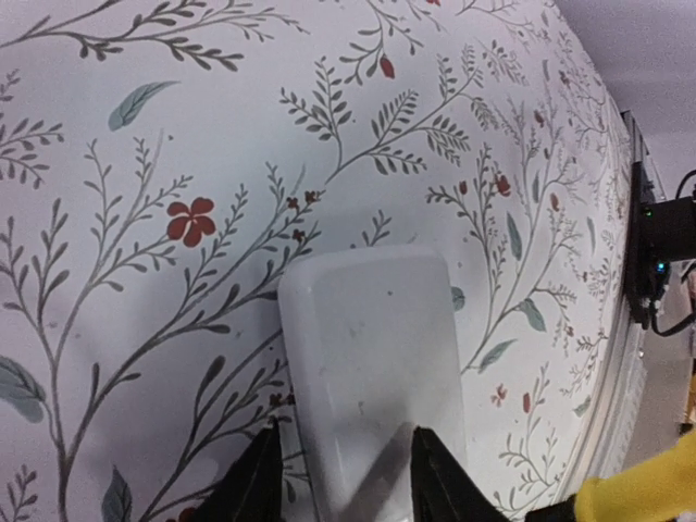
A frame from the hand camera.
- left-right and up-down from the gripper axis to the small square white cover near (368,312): Right by 0.2 inches and up by 1.3 inches
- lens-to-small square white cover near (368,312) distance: 3.7 inches
